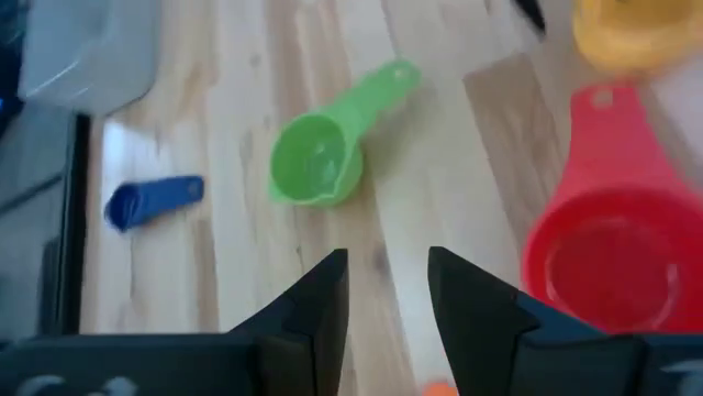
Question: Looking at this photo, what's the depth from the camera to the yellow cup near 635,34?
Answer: 20.6 cm

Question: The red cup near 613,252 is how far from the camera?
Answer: 20.2 cm

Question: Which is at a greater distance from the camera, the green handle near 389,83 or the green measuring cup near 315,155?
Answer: The green measuring cup

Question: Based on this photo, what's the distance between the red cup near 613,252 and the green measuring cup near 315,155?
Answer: 21.7 cm

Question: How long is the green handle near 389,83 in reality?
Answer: 6.5 cm

